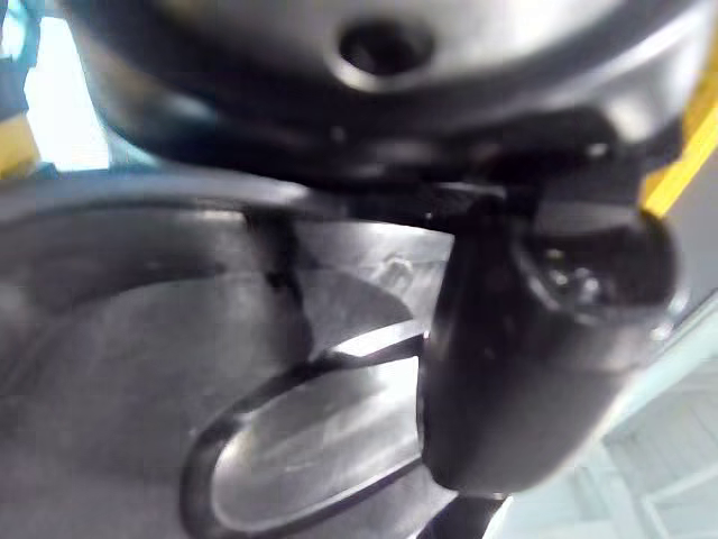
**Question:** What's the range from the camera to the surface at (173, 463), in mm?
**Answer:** 71 millimeters

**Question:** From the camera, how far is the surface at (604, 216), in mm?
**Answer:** 50 millimeters

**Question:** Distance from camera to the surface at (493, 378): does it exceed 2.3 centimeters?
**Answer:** Yes

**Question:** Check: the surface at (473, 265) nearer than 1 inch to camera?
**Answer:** No

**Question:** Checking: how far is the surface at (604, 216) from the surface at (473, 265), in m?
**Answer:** 0.020 meters

